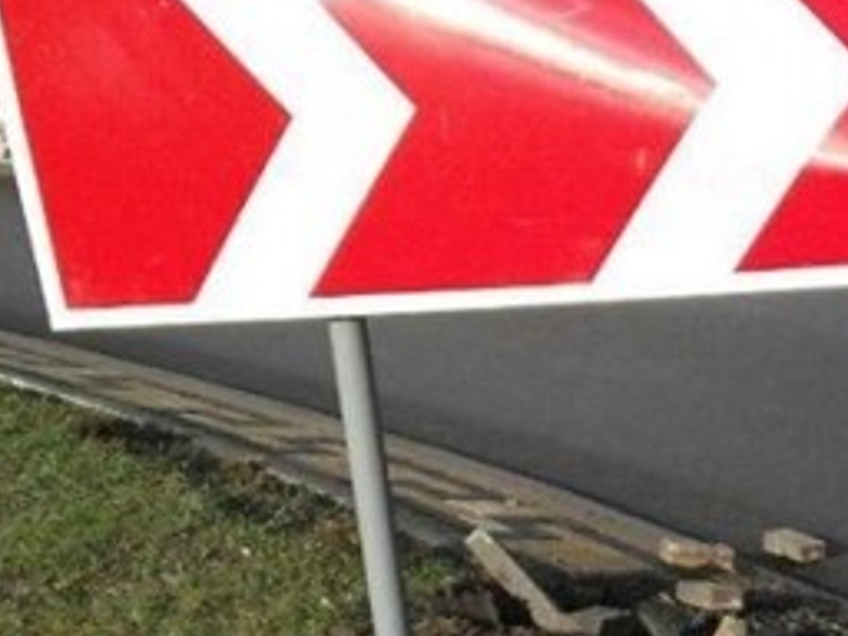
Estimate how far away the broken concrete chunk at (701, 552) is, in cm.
712.1
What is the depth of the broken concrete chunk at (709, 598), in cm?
652.3
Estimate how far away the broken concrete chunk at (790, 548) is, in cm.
763.7
